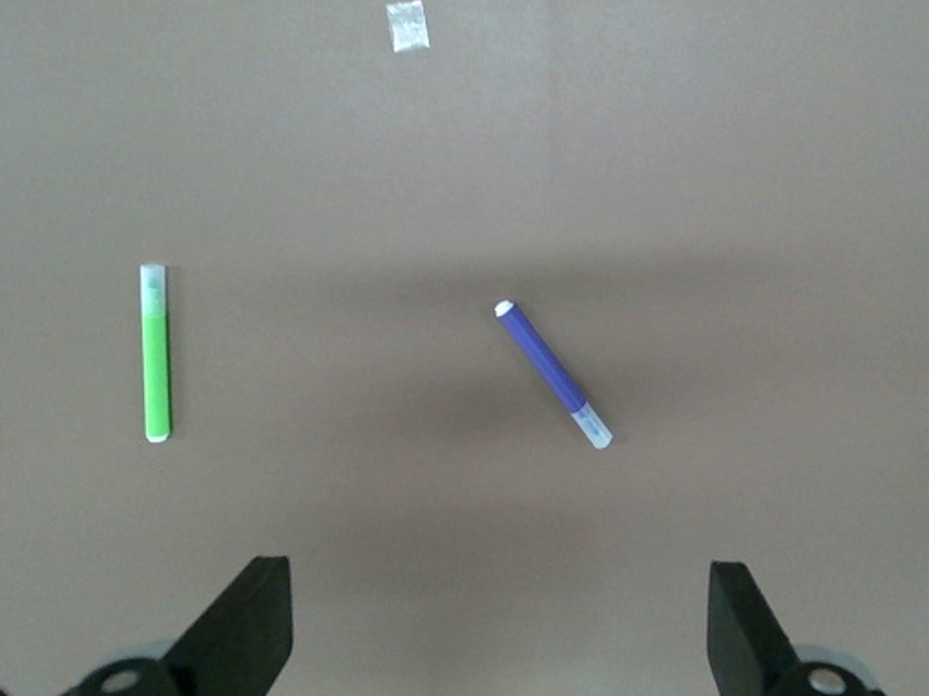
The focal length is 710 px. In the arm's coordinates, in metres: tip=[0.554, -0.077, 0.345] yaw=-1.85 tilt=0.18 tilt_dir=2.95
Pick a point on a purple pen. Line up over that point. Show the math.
Purple pen: at (555, 371)
Where the gripper would land: (524, 265)
Error right in the image ≈ 0.021 m
Error up in the image ≈ -0.075 m
Image right, in the arm's axes = (cos(yaw), sin(yaw)) = (cos(-1.85), sin(-1.85)) = (-0.276, -0.961)
Image up, in the arm's axes = (-sin(yaw), cos(yaw)) = (0.961, -0.276)
Move = error right · image right + error up · image up = 0.021 · (-0.276, -0.961) + (-0.075) · (0.961, -0.276) = (-0.078, 0.001) m
New position = tip + move = (0.554, -0.077) + (-0.078, 0.001) = (0.476, -0.076) m
Length of the move = √((-0.078)² + 0.001²) = 0.078 m
Lined up before the move (within 0.02 m)? 0.078 ≥ 0.02, so no
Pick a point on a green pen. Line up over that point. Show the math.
Green pen: at (156, 349)
Where the gripper would land: (524, 265)
Error right in the image ≈ -0.267 m
Error up in the image ≈ -0.053 m
Image right, in the arm's axes = (cos(yaw), sin(yaw)) = (cos(-1.85), sin(-1.85)) = (-0.276, -0.961)
Image up, in the arm's axes = (-sin(yaw), cos(yaw)) = (0.961, -0.276)
Move = error right · image right + error up · image up = -0.267 · (-0.276, -0.961) + (-0.053) · (0.961, -0.276) = (0.023, 0.271) m
New position = tip + move = (0.554, -0.077) + (0.023, 0.271) = (0.577, 0.194) m
Length of the move = √(0.023² + 0.271²) = 0.272 m
Lined up before the move (within 0.02 m)? 0.272 ≥ 0.02, so no
